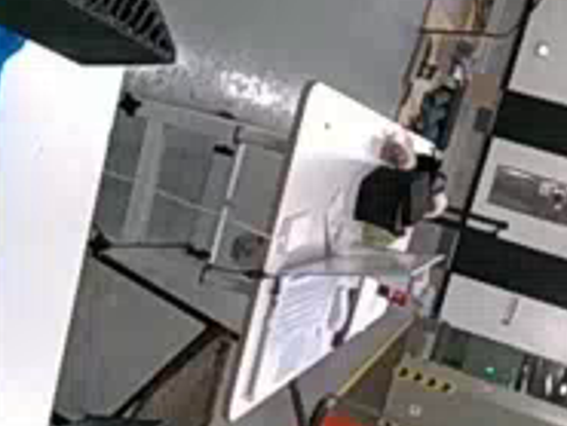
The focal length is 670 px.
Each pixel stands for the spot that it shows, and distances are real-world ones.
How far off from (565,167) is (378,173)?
7.76 m

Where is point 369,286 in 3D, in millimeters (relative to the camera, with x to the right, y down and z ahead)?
(245, 209, 1864)

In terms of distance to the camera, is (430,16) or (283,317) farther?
(430,16)

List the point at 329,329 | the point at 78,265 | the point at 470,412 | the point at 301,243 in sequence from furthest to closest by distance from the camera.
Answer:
the point at 470,412 → the point at 329,329 → the point at 301,243 → the point at 78,265

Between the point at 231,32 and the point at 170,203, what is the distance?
25.45 inches

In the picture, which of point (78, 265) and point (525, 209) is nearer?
point (78, 265)

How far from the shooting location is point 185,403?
169.7 cm

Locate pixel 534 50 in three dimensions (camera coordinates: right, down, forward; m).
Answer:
(3.344, -2.190, 8.513)

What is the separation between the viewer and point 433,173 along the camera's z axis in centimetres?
180.7

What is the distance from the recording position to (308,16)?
9.533 ft

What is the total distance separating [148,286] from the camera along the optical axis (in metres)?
1.88

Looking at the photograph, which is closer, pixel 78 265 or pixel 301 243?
pixel 78 265

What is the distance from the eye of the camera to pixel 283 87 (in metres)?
2.85

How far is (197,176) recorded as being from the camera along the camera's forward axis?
233.4 centimetres

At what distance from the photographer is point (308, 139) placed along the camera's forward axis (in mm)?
1137

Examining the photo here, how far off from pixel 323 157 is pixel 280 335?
1.113ft

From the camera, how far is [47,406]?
1.915ft

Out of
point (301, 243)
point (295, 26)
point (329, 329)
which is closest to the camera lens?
point (301, 243)

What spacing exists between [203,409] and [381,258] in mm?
719

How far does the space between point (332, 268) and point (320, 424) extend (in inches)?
146.16

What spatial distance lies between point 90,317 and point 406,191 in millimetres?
1043

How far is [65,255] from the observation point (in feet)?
1.80

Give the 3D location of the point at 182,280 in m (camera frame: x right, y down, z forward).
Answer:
(-0.363, 0.255, 2.582)
